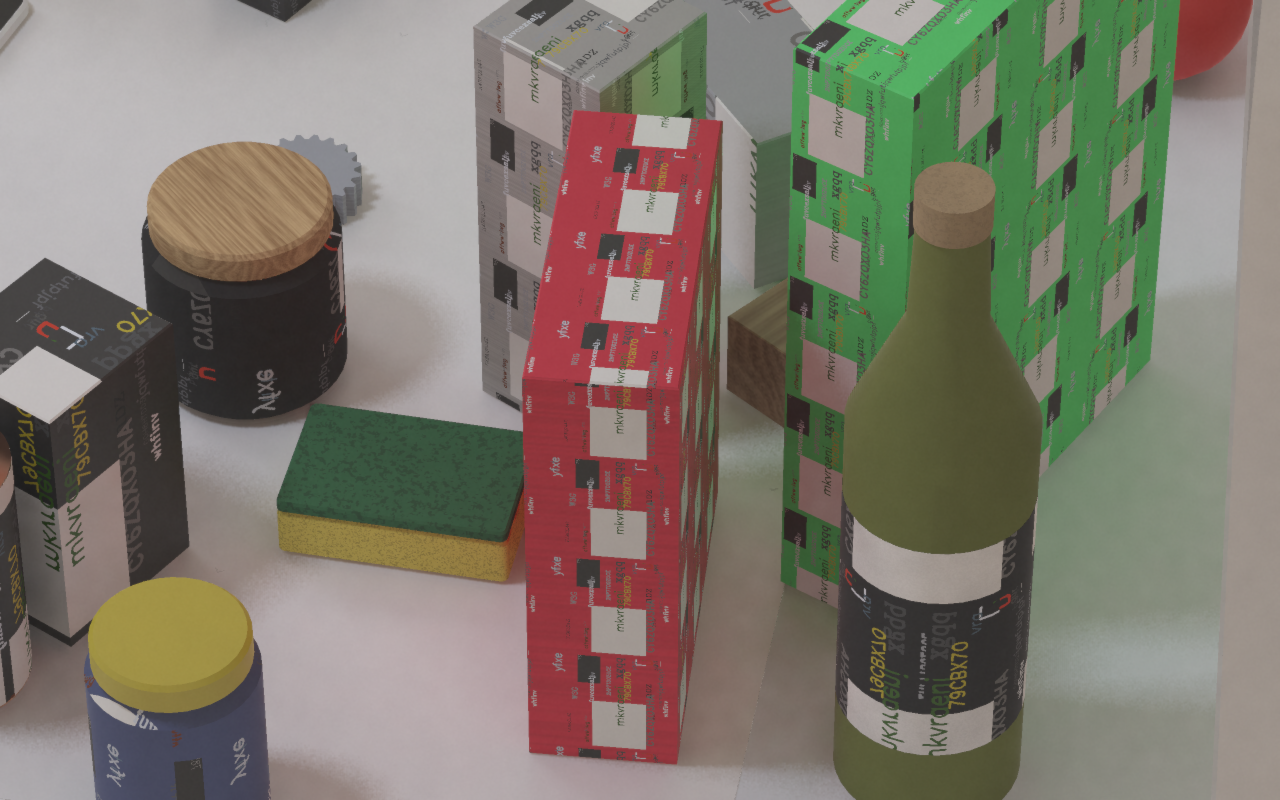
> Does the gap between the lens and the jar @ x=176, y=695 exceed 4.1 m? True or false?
false
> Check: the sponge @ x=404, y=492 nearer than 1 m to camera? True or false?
false
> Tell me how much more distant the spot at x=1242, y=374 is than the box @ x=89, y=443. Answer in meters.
1.48 m
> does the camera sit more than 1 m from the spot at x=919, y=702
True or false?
true
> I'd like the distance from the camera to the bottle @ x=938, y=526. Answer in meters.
2.11 m
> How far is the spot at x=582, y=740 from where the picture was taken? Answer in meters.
2.24 m
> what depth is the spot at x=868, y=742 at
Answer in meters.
2.20 m
